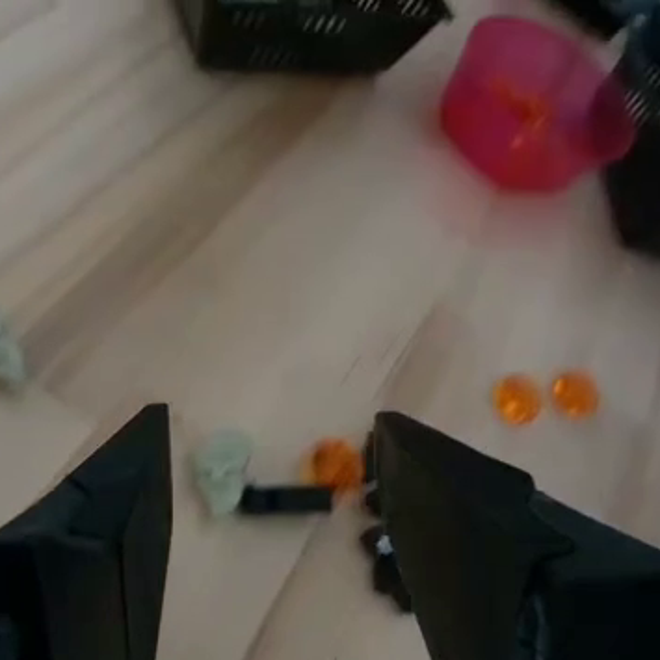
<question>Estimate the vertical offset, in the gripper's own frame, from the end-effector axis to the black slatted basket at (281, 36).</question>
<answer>99 mm up</answer>
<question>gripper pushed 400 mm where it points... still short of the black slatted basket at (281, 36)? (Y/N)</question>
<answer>N</answer>
